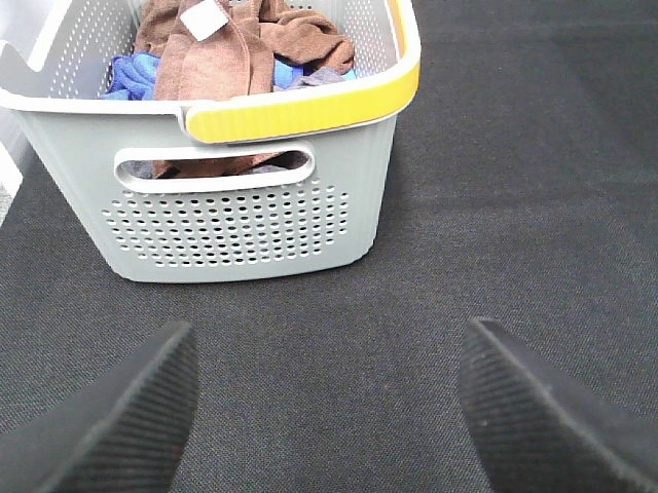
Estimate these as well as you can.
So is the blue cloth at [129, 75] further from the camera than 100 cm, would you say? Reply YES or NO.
NO

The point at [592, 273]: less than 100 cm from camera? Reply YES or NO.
YES

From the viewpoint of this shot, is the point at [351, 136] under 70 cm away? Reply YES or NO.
YES

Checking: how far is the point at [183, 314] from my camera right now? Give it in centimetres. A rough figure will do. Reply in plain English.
The distance between the camera and the point at [183, 314] comes out to 40 cm.

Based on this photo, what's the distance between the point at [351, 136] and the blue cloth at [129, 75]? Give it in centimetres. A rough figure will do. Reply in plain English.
The segment joining the point at [351, 136] and the blue cloth at [129, 75] has a length of 28 cm.

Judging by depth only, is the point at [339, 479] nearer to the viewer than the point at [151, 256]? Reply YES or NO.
YES

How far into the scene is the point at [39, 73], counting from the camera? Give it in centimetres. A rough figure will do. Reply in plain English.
The scene depth at the point at [39, 73] is 36 cm.

